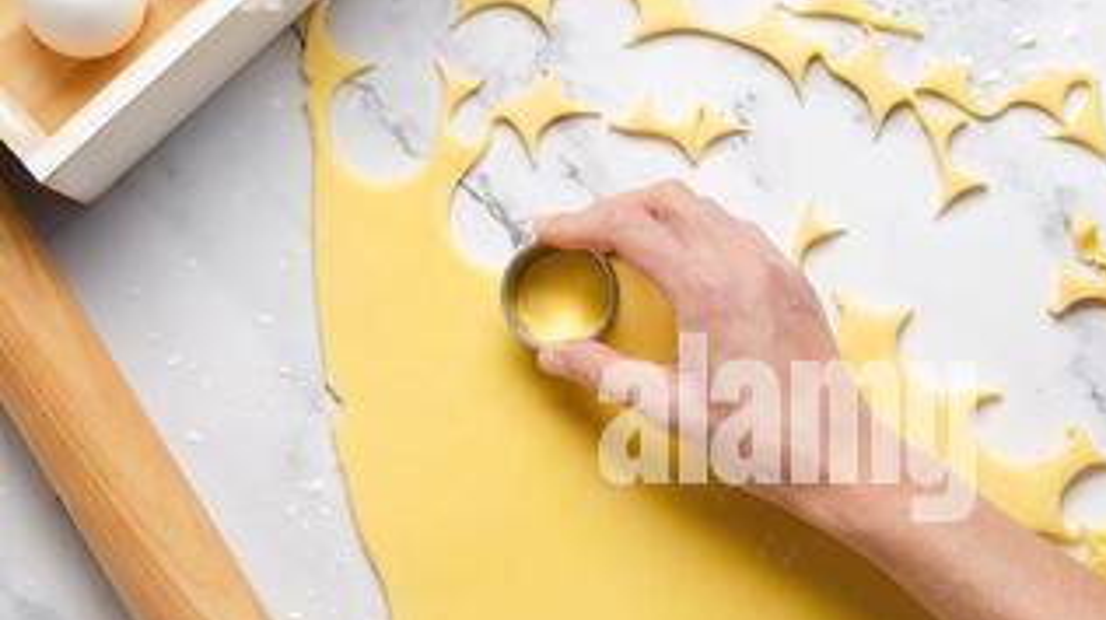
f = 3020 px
[request] Estimate the metal cookie cutter at <537, 260>'s real width, not how big it looks in the image. In centimeters, please. Number only.
[reply] 4.5
